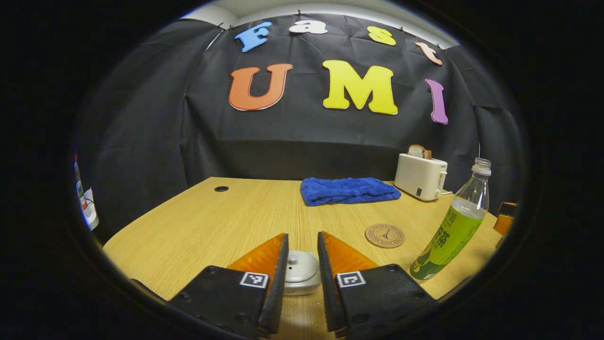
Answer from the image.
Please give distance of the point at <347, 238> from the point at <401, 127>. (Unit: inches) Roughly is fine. 23 inches
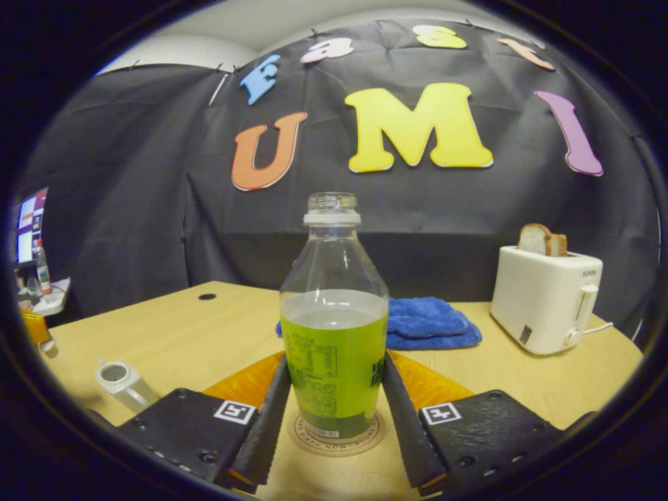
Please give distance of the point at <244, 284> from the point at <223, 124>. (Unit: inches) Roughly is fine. 35 inches
